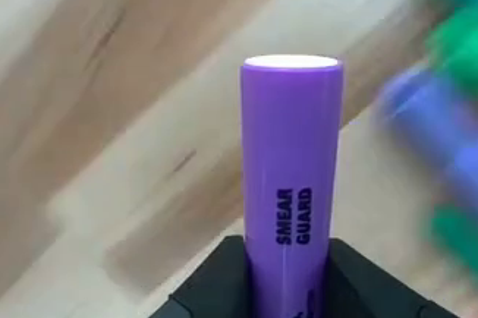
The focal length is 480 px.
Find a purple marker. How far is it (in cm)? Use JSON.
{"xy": [291, 82], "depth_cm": 7.4}
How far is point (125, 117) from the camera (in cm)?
14.9
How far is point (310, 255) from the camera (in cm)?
8.5
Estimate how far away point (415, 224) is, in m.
0.17
